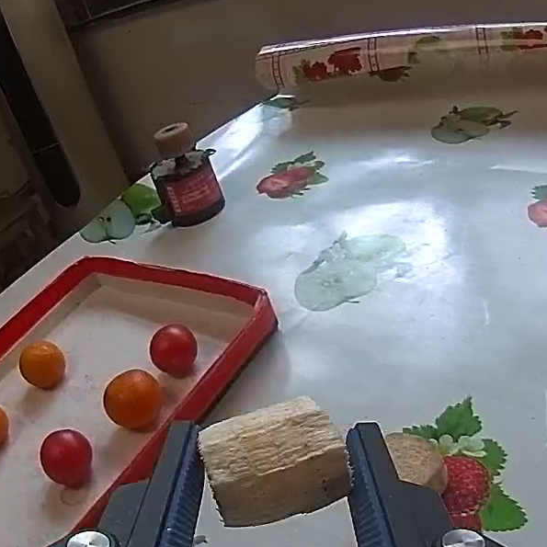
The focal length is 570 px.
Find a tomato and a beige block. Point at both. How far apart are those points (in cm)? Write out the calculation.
Tomato: at (63, 449), depth ≈ 30.2 cm
Beige block: at (273, 461), depth ≈ 10.5 cm
Offset in the image plane ≈ 13.2 cm
Depth offset = 30.2 − 10.5 = 19.7 cm
Straight-line distance = √(offset in the image plane² + depth offset²) = √(13.2² + 19.7²) = 23.7 cm
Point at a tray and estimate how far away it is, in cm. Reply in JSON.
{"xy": [99, 308], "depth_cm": 45.9}
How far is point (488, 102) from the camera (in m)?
0.576
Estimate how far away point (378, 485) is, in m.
0.090
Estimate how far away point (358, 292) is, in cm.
38.4
